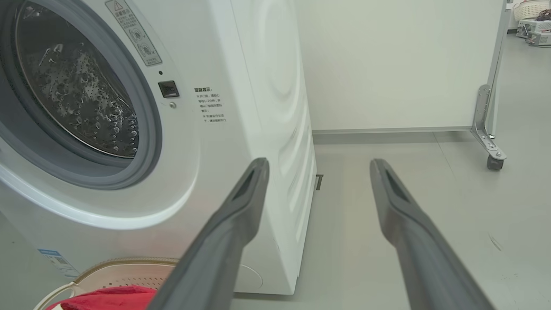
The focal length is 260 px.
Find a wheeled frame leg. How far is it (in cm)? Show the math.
Pixel: (496, 154)
Edges: (477, 95), (494, 170)
Size in the image = sqrt((494 - 477)^2 + (170 - 95)^2) = 77 px
Actual size: about 25.5 cm
Depth = focal length * actual size / size in the image = 260 * 25.5 / 77 = 86.1 cm
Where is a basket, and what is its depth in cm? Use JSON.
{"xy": [132, 271], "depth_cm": 49.9}
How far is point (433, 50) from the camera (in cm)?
79.2
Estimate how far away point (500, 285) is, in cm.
50.4
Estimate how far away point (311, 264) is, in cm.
60.6
